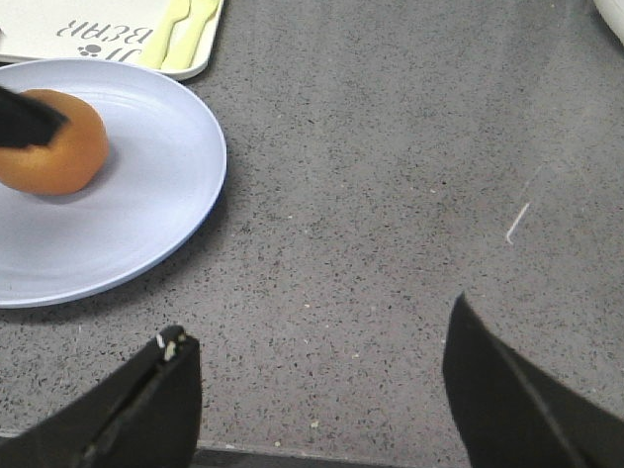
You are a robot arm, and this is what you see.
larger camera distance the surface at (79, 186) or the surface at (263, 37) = surface at (263, 37)
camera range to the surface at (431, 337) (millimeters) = 312
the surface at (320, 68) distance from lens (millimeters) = 476
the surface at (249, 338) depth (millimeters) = 297
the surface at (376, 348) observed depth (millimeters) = 303
